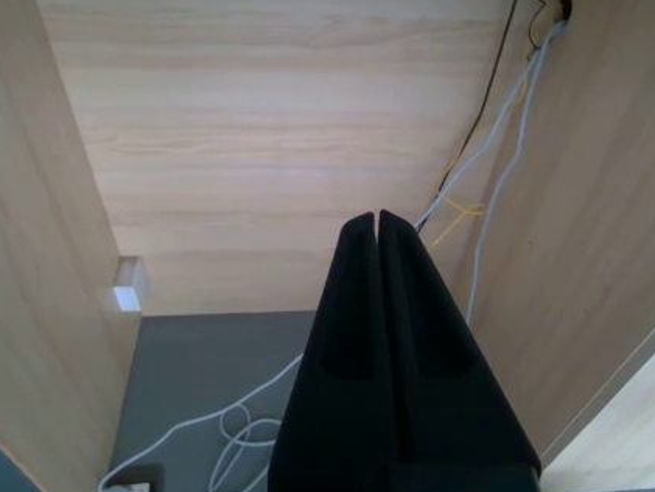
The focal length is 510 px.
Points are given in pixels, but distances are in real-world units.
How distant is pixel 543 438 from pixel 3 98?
2.938ft

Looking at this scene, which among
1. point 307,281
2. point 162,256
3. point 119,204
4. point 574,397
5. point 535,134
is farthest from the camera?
point 307,281

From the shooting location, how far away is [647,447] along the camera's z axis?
762 millimetres

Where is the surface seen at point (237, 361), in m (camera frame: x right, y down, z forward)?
(-0.197, 0.253, 1.132)

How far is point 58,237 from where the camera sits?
778mm

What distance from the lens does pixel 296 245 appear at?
3.548 ft

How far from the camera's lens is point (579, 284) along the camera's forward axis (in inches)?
27.82

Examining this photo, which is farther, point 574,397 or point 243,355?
point 243,355

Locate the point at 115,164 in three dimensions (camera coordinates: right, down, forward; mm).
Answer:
(-363, -139, 898)

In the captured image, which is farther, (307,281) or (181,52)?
(307,281)

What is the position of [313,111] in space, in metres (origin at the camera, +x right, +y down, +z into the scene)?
(-0.024, -0.222, 0.860)

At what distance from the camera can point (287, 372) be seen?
3.712 ft

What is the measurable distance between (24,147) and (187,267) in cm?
46.1

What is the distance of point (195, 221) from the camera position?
1.007 meters

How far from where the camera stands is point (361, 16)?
2.479 ft

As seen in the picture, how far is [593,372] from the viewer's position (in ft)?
2.258

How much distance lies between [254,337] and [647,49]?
904 millimetres

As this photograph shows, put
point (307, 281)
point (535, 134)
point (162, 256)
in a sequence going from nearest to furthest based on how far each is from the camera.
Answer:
point (535, 134)
point (162, 256)
point (307, 281)

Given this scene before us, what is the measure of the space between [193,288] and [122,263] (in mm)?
169

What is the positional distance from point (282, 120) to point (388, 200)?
27.6 cm

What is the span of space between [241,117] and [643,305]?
2.089 feet

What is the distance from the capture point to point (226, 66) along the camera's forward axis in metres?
0.790

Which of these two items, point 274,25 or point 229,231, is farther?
point 229,231
